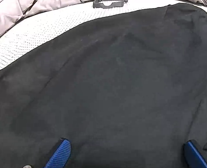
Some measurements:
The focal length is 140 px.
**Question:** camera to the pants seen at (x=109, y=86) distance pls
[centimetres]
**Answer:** 16.9 cm

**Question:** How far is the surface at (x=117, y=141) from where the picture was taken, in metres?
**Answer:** 0.124 m

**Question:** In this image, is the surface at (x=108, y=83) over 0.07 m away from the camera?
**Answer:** Yep

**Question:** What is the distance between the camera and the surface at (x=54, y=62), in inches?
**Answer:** 8.0 in

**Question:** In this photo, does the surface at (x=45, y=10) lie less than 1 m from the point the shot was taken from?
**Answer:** Yep

